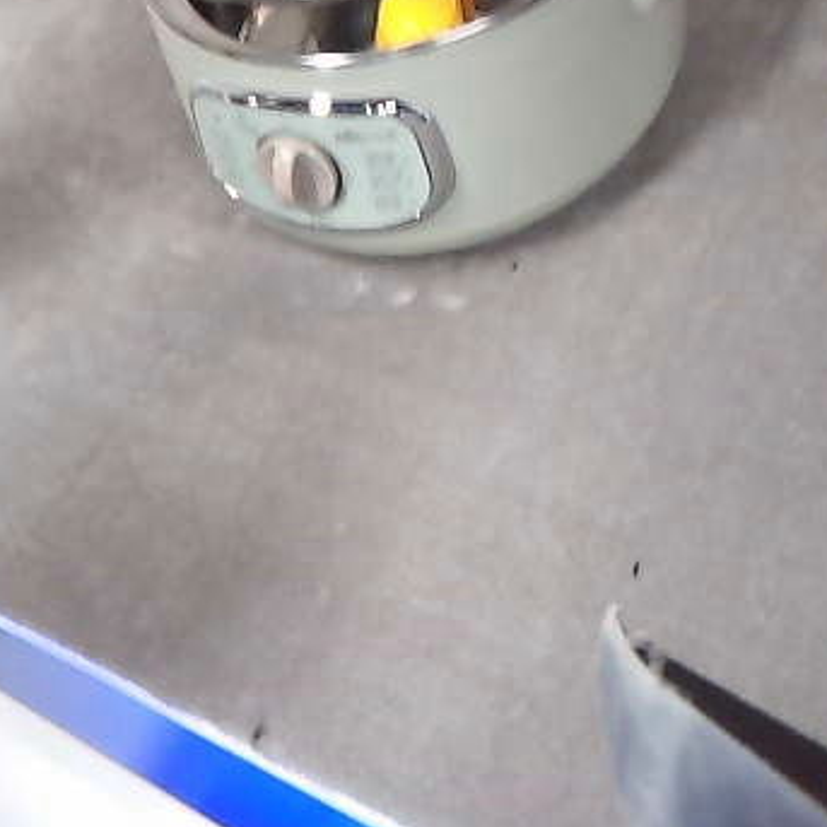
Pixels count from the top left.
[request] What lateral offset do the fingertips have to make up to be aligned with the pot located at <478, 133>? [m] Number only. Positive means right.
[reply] 0.072
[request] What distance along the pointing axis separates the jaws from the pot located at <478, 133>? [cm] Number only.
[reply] 35.5
